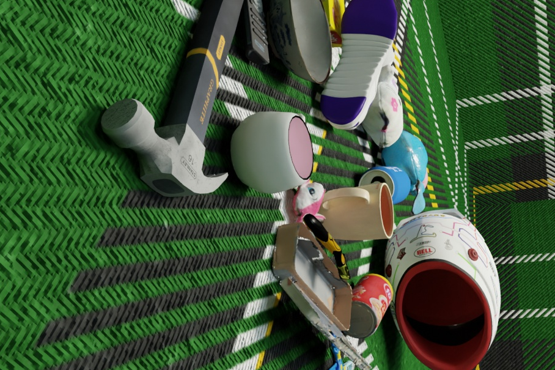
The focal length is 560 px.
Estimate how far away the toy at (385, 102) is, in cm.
114.9
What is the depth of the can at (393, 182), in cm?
111.0
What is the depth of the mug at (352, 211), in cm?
83.8
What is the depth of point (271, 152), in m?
0.592
